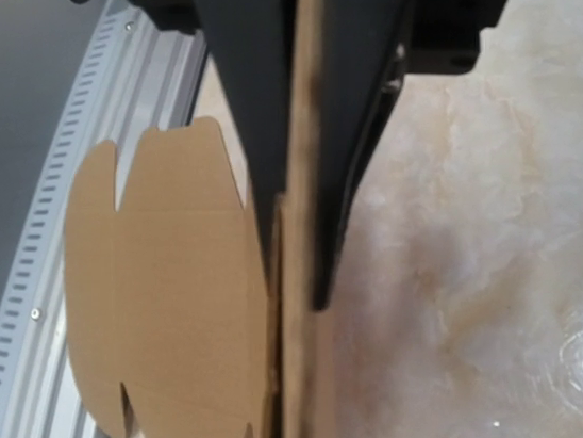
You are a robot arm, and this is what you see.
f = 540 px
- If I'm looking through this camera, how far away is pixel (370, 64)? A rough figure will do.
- 11 centimetres
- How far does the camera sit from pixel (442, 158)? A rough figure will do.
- 31 centimetres
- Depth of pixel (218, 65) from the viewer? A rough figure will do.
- 11 centimetres
